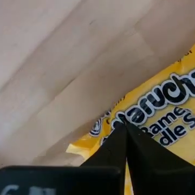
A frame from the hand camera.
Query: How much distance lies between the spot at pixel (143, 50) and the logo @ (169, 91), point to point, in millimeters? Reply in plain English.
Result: Measured point to point, the spot at pixel (143, 50) and the logo @ (169, 91) are 33 mm apart.
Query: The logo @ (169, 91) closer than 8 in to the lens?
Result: yes
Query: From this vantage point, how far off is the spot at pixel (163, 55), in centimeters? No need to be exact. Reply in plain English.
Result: The spot at pixel (163, 55) appears at a camera distance of 11 cm.
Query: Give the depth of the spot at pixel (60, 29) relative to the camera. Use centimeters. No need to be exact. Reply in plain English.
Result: The camera is separated from the spot at pixel (60, 29) by 11 cm.
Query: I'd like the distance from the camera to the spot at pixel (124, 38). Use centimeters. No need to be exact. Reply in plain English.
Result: Measured from the camera, the spot at pixel (124, 38) is 11 cm away.
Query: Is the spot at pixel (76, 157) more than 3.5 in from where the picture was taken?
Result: yes
